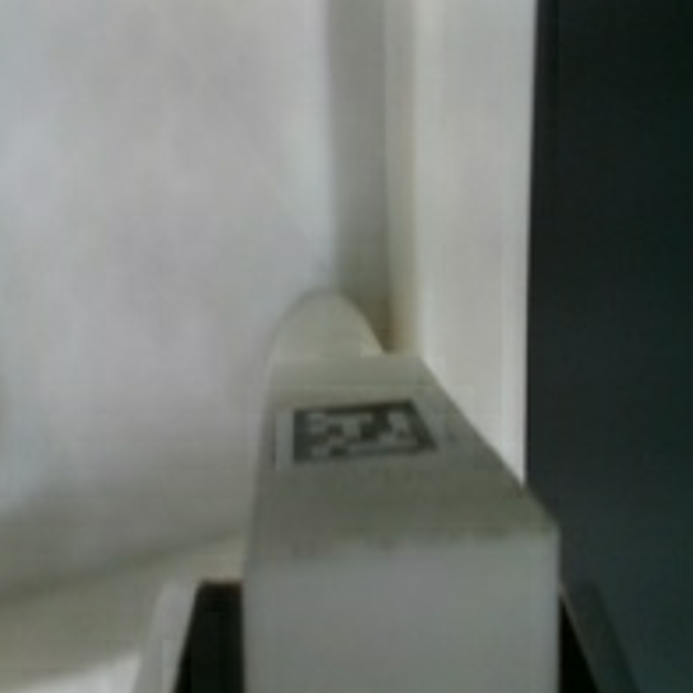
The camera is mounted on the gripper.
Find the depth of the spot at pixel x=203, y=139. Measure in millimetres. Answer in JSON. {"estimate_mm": 135}
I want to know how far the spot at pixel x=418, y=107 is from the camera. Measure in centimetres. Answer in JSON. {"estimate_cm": 12}
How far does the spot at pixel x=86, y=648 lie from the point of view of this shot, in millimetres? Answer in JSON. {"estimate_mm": 129}
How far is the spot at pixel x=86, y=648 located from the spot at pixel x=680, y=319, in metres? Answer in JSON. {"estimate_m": 0.17}
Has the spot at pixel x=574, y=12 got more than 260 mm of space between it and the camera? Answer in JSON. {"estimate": false}
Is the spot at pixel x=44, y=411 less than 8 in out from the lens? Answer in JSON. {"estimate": true}
